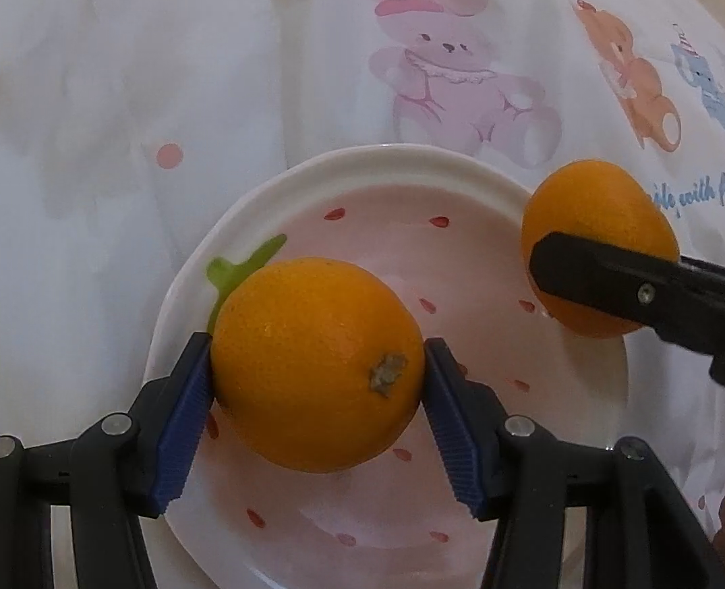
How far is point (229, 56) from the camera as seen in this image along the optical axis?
156 millimetres

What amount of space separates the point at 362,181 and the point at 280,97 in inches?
2.06

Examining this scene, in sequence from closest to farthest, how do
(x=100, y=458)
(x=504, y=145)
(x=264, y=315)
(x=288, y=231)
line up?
(x=100, y=458) → (x=264, y=315) → (x=288, y=231) → (x=504, y=145)

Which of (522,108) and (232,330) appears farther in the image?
(522,108)

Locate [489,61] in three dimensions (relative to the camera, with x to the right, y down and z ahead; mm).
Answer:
(77, -130, 203)

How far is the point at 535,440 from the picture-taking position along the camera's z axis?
2.94 inches

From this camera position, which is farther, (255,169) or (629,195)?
(255,169)

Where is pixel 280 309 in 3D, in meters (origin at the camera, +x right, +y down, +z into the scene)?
(-0.019, 0.004, 0.097)

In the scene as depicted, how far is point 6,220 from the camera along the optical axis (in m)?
0.116

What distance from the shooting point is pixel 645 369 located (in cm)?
18.5

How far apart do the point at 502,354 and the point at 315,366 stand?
0.374 ft

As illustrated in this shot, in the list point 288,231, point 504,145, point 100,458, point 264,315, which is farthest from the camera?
point 504,145

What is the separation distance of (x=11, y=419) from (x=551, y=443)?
161 millimetres

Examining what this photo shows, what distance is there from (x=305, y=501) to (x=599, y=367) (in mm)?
141

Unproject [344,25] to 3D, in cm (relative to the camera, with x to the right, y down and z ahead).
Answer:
(-0.6, -13.5, 17.9)

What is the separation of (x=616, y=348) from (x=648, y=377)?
44mm

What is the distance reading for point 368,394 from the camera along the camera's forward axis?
0.315 ft

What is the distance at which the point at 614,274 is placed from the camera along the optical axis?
0.315ft

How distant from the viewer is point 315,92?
0.167 meters

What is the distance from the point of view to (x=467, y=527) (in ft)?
0.510

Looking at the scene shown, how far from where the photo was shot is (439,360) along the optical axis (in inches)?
4.13

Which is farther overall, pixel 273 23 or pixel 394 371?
pixel 273 23

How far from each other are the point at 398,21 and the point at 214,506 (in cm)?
24.2
